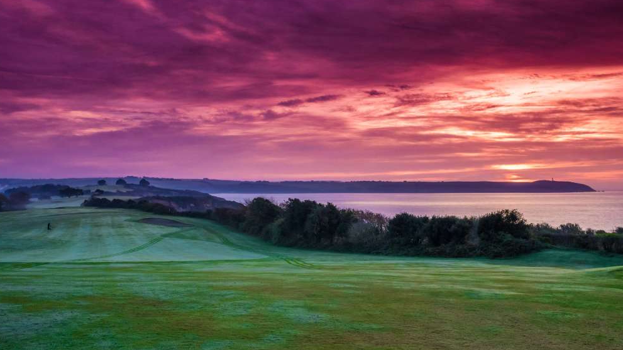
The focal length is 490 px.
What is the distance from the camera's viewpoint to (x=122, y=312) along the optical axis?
1371 centimetres

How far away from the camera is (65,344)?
10.7 meters

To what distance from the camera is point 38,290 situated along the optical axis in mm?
16907

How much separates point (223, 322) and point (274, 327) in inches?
59.1

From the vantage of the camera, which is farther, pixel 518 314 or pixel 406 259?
pixel 406 259

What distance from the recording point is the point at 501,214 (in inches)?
2318

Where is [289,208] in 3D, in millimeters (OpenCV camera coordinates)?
(-3516, 5350, 77910)

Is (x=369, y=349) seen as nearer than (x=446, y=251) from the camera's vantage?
Yes

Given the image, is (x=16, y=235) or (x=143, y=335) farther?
(x=16, y=235)

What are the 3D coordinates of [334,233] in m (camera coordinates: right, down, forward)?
(3.35, 8.69, 72.32)

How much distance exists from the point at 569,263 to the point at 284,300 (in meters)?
40.4

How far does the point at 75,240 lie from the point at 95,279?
49860 mm

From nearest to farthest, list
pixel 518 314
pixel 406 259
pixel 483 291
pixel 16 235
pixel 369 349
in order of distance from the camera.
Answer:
1. pixel 369 349
2. pixel 518 314
3. pixel 483 291
4. pixel 406 259
5. pixel 16 235

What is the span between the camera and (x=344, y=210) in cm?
7390

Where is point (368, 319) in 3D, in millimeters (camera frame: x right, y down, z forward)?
(1546, 3955, 13331)

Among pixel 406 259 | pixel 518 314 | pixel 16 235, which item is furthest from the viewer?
pixel 16 235

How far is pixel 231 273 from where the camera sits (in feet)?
88.8

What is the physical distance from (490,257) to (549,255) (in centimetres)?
607

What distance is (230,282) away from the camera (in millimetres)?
20551

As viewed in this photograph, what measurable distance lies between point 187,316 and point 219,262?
3255 cm

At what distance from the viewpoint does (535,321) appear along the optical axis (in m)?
13.2

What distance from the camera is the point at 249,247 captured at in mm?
68808

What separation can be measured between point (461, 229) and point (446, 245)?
2699mm
